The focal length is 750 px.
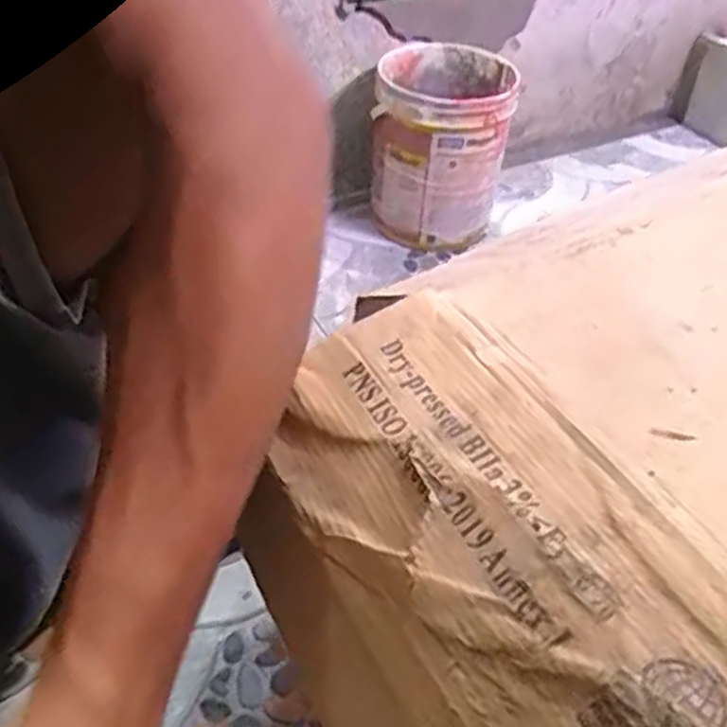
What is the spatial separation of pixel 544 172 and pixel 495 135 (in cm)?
26.1

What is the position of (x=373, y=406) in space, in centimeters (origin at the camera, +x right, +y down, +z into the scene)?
(0.4, 1.7, 28.9)

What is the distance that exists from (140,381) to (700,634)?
0.611ft

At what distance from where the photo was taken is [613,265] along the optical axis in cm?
34.9

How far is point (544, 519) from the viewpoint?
24.5 centimetres

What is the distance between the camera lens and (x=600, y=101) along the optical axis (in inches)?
48.14

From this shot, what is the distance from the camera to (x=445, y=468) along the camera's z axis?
0.262m

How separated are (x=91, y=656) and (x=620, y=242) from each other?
0.286 m

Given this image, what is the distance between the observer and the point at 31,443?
1.179 ft

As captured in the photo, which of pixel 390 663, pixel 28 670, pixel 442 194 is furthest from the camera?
pixel 442 194

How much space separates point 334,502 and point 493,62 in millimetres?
809

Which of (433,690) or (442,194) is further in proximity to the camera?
(442,194)

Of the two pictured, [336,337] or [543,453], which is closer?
[543,453]

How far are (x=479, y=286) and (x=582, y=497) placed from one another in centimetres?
11.5

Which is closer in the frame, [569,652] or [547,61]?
[569,652]

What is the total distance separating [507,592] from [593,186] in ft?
3.204

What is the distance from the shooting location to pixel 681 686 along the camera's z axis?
20.6 cm

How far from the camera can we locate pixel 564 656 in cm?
21.8

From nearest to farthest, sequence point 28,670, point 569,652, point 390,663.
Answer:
point 569,652, point 390,663, point 28,670

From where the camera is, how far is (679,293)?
0.329 meters

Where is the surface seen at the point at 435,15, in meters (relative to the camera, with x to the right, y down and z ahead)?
(0.107, -0.515, 1.107)

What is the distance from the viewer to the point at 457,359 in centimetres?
29.7

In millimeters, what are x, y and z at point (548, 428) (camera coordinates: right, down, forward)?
(67, 23, 270)
